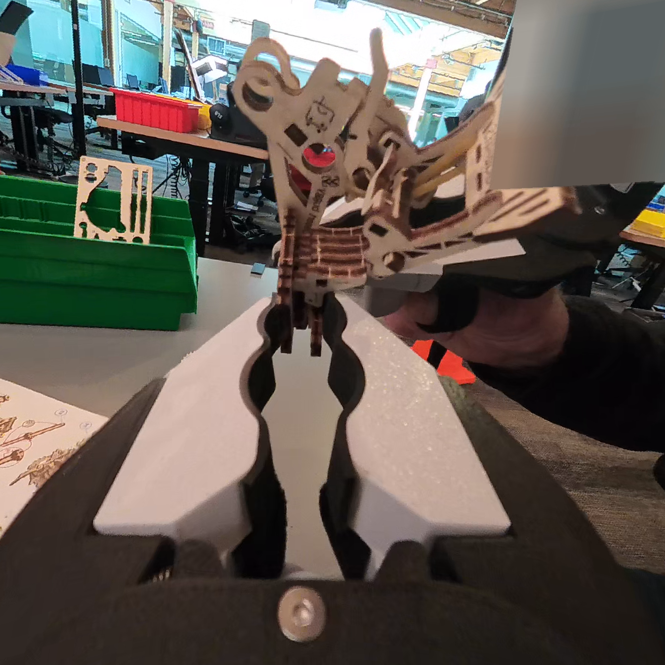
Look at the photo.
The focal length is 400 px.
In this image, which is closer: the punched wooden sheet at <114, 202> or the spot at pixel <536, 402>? Looks like the spot at pixel <536, 402>.
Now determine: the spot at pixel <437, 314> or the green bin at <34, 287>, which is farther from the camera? The green bin at <34, 287>.
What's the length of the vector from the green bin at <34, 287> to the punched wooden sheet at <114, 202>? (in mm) Approximately 209 mm.
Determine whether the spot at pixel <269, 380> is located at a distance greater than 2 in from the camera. Yes.
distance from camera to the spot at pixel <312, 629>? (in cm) Roughly 5.0 cm.
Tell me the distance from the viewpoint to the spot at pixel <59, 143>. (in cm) The camera is 405.5 cm from the spot at pixel <59, 143>.
